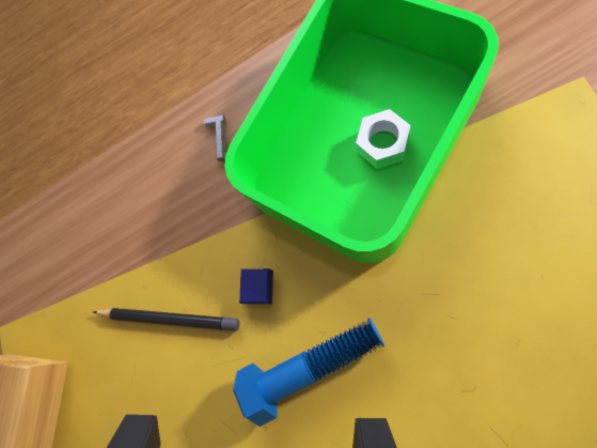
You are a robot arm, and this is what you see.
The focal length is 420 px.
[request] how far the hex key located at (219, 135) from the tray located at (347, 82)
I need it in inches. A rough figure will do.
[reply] 4 inches
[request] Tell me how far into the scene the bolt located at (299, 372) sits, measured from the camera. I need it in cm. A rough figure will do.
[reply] 25 centimeters
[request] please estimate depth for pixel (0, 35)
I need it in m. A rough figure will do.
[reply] 1.30 meters
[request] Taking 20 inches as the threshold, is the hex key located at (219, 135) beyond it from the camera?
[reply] nope
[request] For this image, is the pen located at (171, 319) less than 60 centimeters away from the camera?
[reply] yep
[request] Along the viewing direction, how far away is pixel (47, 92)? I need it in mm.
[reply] 1203 millimeters
